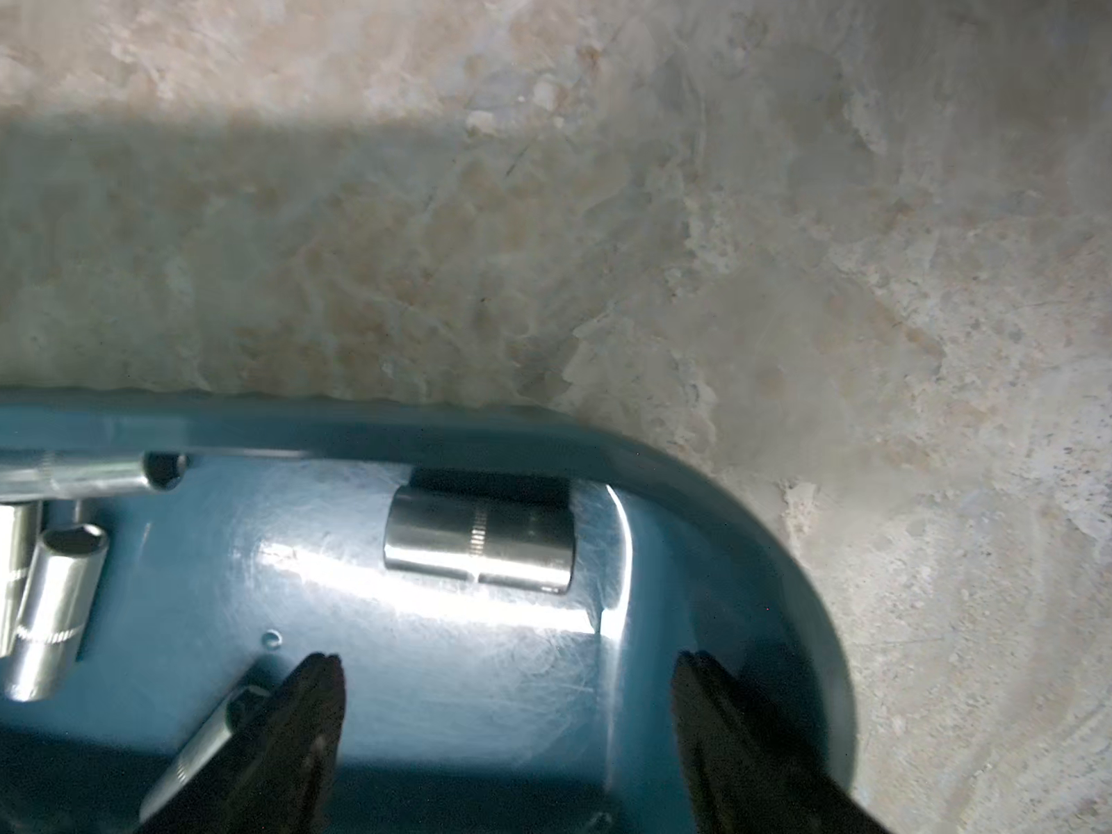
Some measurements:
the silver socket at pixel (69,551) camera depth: 12.6 cm
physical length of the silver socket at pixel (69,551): 5.4 cm
